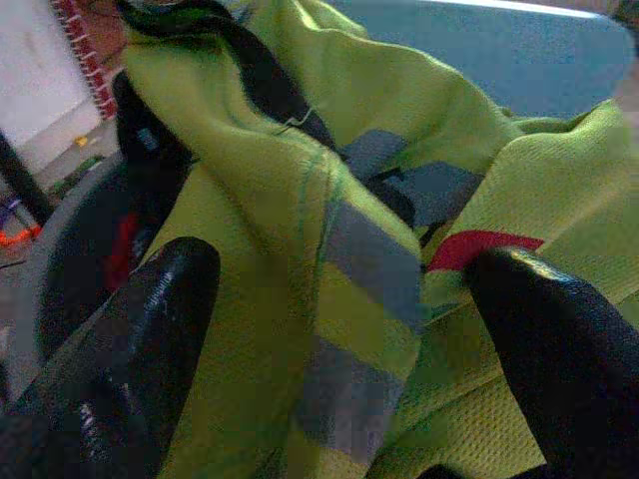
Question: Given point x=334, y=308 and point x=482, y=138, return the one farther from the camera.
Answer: point x=482, y=138

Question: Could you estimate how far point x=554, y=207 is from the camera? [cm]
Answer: 10.9

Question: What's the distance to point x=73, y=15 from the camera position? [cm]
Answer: 101.5

